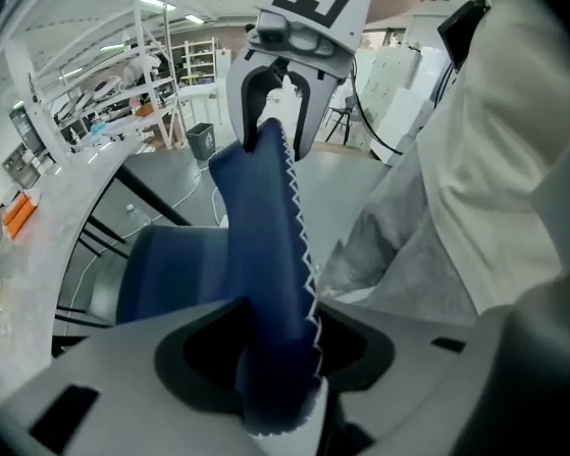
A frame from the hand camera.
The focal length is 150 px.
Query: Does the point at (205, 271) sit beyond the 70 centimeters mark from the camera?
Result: No
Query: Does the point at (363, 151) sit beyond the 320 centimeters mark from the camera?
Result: No
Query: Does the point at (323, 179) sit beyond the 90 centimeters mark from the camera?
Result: Yes
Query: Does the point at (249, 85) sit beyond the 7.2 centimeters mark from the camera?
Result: Yes
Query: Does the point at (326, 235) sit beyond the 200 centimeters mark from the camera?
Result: No
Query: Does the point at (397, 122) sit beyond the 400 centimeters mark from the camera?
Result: No
